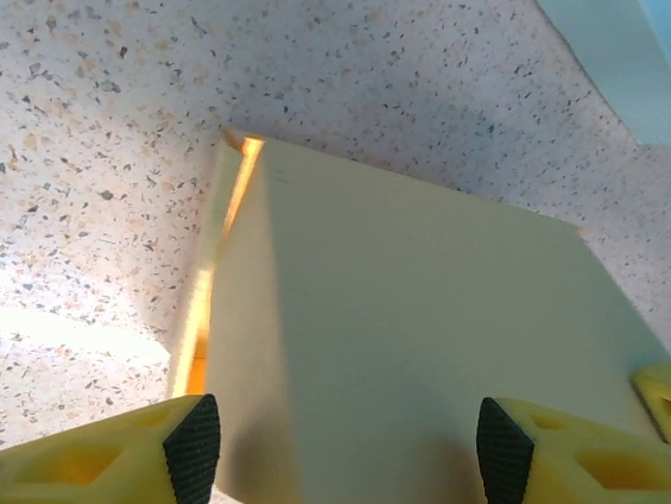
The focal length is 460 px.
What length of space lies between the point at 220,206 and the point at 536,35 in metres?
0.179

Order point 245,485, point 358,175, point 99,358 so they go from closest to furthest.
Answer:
point 245,485, point 358,175, point 99,358

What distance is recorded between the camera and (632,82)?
24.4 cm

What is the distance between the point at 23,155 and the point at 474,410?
0.505 ft

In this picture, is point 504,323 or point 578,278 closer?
point 504,323

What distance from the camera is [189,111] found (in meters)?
0.166

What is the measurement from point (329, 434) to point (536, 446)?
3.8 centimetres

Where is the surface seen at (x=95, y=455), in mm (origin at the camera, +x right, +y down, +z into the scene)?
(-37, 31, 71)

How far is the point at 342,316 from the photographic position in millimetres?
110

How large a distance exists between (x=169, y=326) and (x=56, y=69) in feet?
0.333

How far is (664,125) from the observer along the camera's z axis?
26.8 centimetres

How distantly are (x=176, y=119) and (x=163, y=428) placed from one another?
122 millimetres

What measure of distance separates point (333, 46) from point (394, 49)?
0.030m

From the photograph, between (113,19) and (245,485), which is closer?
(245,485)

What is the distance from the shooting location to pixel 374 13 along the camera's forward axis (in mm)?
185

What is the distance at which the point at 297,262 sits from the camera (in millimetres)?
118

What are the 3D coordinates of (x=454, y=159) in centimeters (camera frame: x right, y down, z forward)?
(6.0, -4.6, 23.2)

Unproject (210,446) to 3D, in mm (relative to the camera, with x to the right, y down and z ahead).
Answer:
(-24, 37, 89)

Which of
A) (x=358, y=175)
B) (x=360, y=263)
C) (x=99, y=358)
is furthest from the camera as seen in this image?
(x=99, y=358)

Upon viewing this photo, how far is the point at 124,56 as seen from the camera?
0.151 meters

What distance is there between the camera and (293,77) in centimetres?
17.9

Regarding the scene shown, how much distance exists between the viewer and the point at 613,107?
274 mm

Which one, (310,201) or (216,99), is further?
(216,99)
